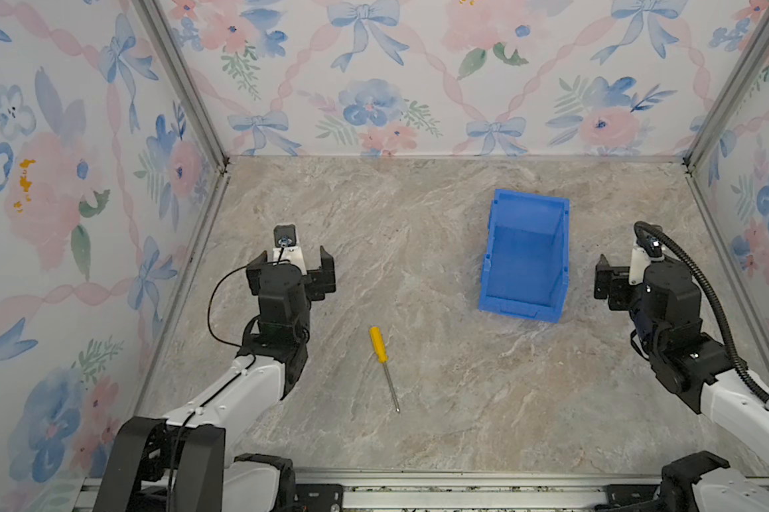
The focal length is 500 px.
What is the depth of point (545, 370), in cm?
89.8
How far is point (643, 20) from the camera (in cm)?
98.2
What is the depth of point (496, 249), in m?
1.058
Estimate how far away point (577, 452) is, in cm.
81.2
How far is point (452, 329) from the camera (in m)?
0.944
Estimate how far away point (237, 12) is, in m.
0.970
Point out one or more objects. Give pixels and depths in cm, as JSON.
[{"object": "blue plastic bin", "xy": [528, 244], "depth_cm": 106.4}]
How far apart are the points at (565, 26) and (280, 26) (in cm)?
57.2
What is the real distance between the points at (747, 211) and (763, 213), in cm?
5.5
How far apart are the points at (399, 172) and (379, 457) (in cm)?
63.3
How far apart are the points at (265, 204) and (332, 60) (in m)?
0.360
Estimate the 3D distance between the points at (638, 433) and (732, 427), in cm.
31.1
